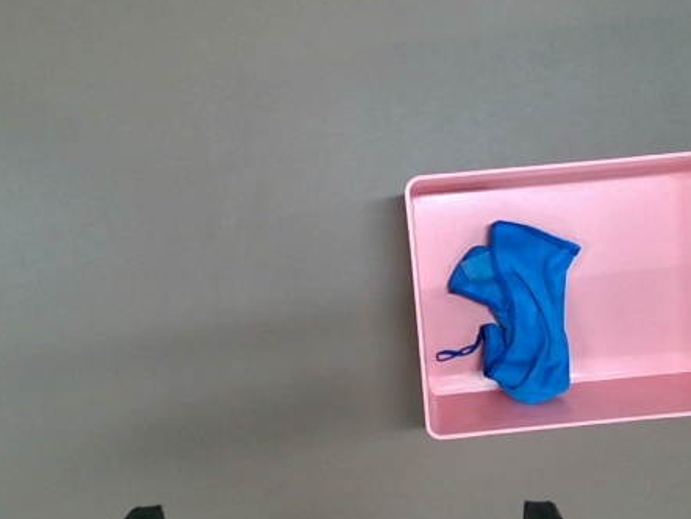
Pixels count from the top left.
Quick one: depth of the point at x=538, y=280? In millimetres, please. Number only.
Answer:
601
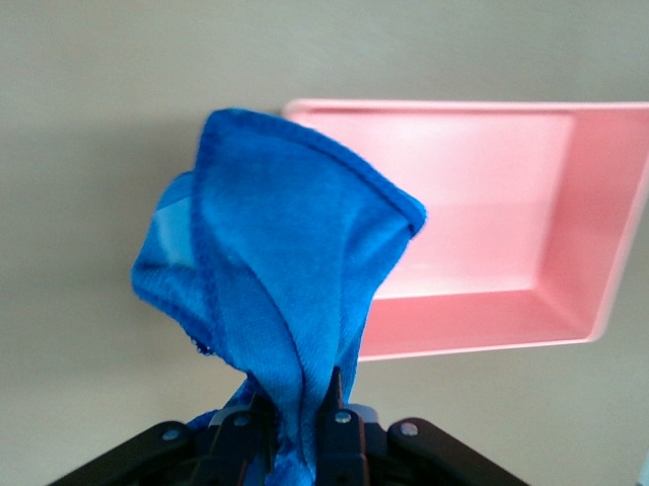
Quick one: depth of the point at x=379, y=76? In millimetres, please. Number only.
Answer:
375
